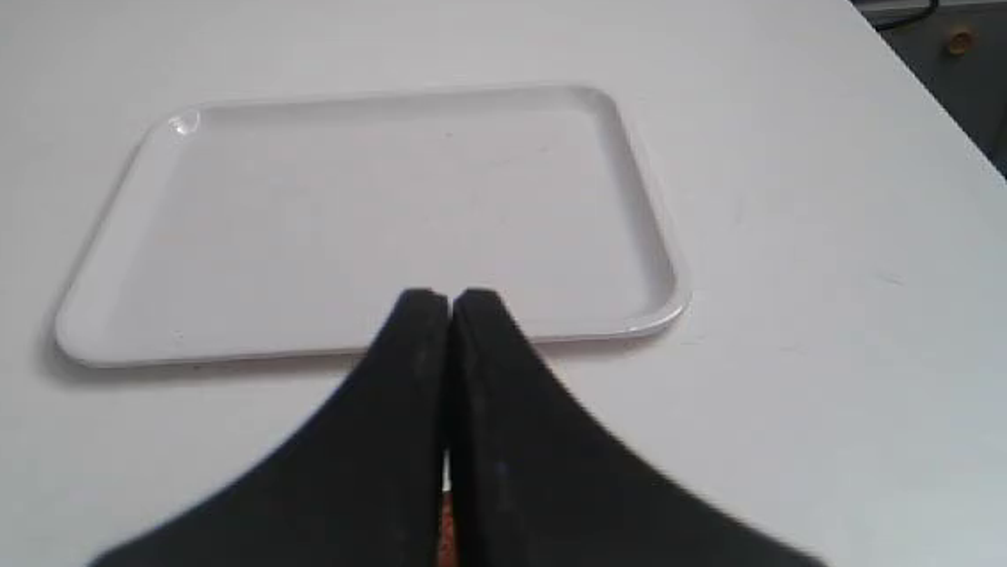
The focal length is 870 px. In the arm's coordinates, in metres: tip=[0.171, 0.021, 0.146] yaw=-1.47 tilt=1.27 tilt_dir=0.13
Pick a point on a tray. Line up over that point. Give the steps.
Tray: pixel (388, 208)
Going straight down, the gripper lands: below the image
Gap right in the image ≈ -0.035 m
Gap up in the image ≈ 0.253 m
Image right, in the arm's axes = (cos(yaw), sin(yaw)) = (cos(-1.47), sin(-1.47)) = (0.101, -0.995)
Image up, in the arm's axes = (-sin(yaw), cos(yaw)) = (0.995, 0.101)
Move = gap right × image right + gap up × image up = -0.035 × (0.101, -0.995) + 0.253 × (0.995, 0.101) = (0.248, 0.060) m
Goal = tip + move = (0.171, 0.021) + (0.248, 0.060) = (0.419, 0.081) m
Length of the move = √(0.248² + 0.060²) = 0.255 m
Lined up to begin with (within 0.02 m)? 0.255 ≥ 0.02, so no
